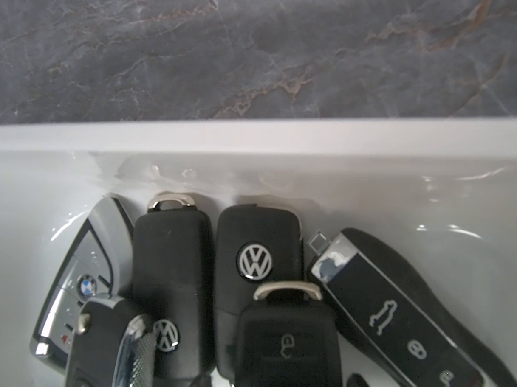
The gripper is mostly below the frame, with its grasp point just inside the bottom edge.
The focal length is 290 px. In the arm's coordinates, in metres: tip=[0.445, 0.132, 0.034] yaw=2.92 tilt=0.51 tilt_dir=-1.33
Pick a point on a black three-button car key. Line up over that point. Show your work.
Black three-button car key: pixel (287, 362)
Spot straight below the gripper: (280, 381)
Offset right in the image ≈ 0.005 m
Offset up in the image ≈ 0.012 m
Image right, in the arm's axes = (cos(yaw), sin(yaw)) = (cos(2.92), sin(2.92)) = (-0.976, 0.220)
Image up, in the arm's axes = (-sin(yaw), cos(yaw)) = (-0.220, -0.976)
Move = offset right × image right + offset up × image up = 0.005 × (-0.976, 0.220) + 0.012 × (-0.220, -0.976) = (-0.008, -0.011) m
Target = tip + move = (0.445, 0.132) + (-0.008, -0.011) = (0.437, 0.121) m
Length of the move = √((-0.008)² + (-0.011)²) = 0.014 m
Lined up before the move (within 0.02 m)? 0.014 < 0.02, so yes
